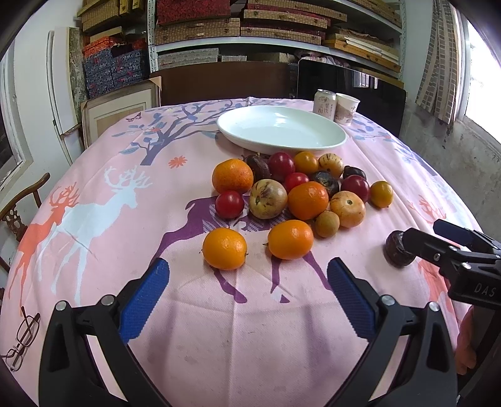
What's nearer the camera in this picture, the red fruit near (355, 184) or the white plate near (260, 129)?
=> The red fruit.
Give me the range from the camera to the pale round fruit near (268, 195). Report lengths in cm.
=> 18.5 cm.
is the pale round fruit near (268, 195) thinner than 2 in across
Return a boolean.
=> True
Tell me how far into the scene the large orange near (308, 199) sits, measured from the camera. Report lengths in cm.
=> 18.5 cm.
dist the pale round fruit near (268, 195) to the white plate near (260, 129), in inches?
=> 9.9 in.
